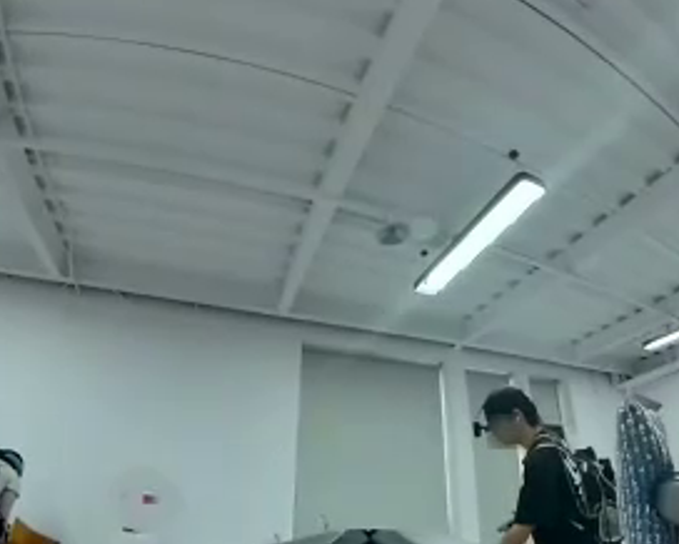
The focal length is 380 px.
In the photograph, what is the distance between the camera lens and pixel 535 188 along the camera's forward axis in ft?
5.651

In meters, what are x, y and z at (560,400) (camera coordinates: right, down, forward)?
(2.734, 1.519, 3.986)

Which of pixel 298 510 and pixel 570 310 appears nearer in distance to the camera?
pixel 298 510

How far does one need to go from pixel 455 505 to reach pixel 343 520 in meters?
1.121

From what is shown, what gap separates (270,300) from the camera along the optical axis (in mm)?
3182

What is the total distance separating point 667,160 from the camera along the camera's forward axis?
179.7 centimetres

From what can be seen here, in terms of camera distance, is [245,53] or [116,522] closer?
[245,53]

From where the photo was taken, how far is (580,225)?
2.367 metres

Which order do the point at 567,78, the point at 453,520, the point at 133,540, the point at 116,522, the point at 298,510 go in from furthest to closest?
the point at 453,520
the point at 298,510
the point at 116,522
the point at 133,540
the point at 567,78

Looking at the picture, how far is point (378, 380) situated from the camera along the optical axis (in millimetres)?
3400

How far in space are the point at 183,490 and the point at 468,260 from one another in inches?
99.21

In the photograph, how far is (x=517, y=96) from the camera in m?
1.667

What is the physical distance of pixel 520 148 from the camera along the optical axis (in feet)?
6.281

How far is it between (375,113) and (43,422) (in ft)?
9.746

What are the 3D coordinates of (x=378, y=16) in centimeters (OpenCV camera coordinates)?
(13.8, -105.0, 143.4)

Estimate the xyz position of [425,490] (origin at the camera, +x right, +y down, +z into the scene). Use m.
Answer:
(0.766, 1.963, 2.960)

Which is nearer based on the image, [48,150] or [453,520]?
[48,150]

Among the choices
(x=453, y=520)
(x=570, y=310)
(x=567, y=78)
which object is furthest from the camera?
(x=570, y=310)

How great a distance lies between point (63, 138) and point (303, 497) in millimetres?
2909

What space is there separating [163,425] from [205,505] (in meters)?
0.670

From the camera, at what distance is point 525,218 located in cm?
236.0

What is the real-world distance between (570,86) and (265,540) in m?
3.358

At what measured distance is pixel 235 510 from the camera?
7.693 ft
